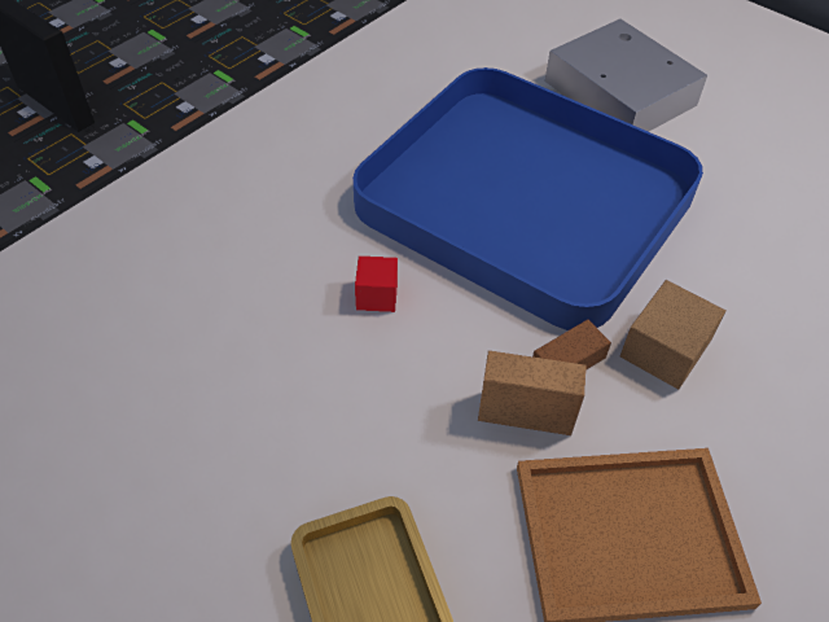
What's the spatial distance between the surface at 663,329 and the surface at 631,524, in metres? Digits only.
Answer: 0.155
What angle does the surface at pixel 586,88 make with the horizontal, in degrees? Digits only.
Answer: 90
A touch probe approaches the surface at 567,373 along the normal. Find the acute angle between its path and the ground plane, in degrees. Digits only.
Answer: 90
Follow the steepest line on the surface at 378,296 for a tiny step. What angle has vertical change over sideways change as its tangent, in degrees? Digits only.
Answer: 90
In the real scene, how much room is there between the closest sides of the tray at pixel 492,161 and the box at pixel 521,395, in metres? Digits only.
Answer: 0.075
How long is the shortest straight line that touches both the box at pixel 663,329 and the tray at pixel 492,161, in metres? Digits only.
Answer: 0.025
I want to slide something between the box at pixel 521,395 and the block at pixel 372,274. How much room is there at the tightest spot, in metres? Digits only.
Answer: 0.106
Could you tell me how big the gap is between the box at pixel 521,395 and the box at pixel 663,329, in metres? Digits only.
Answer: 0.065
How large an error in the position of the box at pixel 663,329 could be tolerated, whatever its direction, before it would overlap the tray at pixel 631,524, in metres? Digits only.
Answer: 0.058
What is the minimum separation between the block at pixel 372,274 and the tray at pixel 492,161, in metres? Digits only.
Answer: 0.039
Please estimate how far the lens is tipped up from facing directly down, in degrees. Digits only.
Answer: 38
